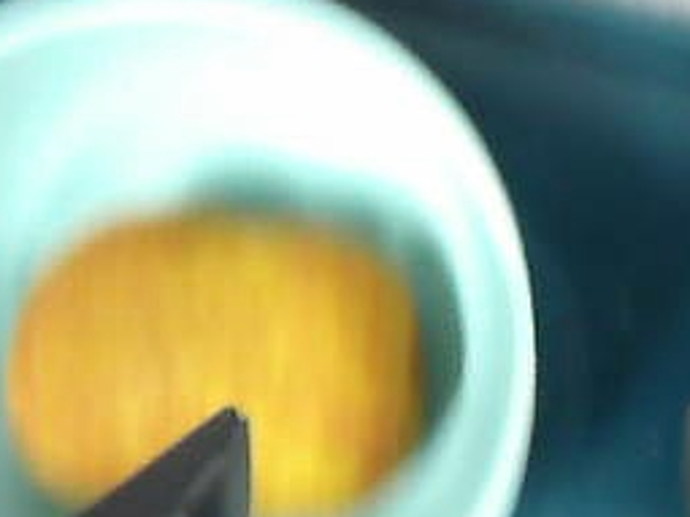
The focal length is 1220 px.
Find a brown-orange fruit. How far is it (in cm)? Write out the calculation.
Location: (209, 361)
Edges: (13, 333), (423, 395)
Span in pixels = sqrt((423 - 13)**2 + (395 - 333)**2) = 415 px
Actual span ~ 6.8 cm
Distance = focal length * actual span / span in pixels = 1220 * 6.8 / 415 = 20.0 cm
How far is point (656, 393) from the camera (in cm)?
22.4
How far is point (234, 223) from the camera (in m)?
0.202
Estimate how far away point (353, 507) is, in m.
0.194
